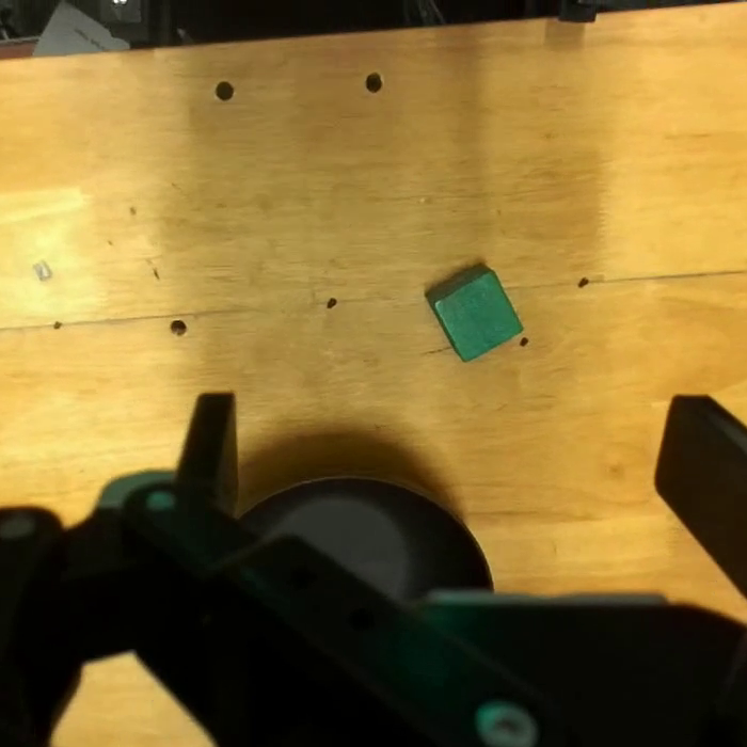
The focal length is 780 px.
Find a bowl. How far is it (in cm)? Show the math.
Position in the image: (361, 528)
Opposite edges: (286, 488), (492, 585)
Span in the image = sqrt((492 - 286)^2 + (585 - 488)^2) = 228 px
Real span: about 14.0 cm
Depth = focal length * real span / span in the image = 780 * 14.0 / 228 = 47.9 cm
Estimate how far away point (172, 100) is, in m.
0.433
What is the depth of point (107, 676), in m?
0.528
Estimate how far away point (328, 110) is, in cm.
43.5
